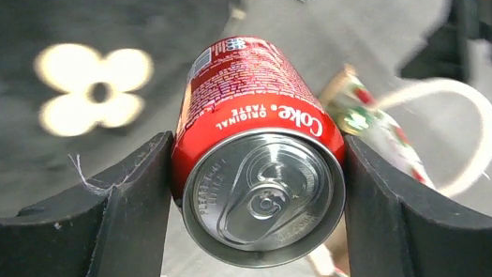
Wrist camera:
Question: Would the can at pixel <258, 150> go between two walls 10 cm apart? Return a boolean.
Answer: True

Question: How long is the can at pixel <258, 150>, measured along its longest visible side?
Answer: 10.1 cm

